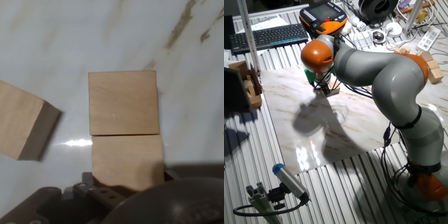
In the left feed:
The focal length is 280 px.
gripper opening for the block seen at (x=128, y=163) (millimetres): 50
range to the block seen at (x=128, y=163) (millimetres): 198
